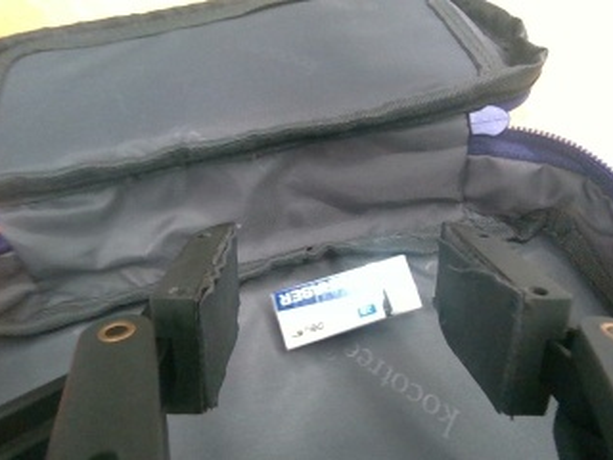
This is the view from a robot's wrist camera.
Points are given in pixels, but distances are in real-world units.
| the point at (299, 29) / the point at (508, 309) distance | 13.5 centimetres |
| the point at (610, 68) / the point at (60, 278) distance | 24.5 centimetres |
| the point at (343, 175) / the point at (393, 290) distance | 4.1 centimetres |
| the point at (610, 68) distance to camera | 19.1 centimetres |
| excess range of the point at (393, 290) relative to the point at (188, 324) | 5.7 centimetres |
| larger camera distance the point at (299, 29) or the point at (343, 175) | the point at (299, 29) |
| the point at (60, 278) distance from lens | 13.5 centimetres |
| depth at the point at (508, 309) | 7.2 centimetres |
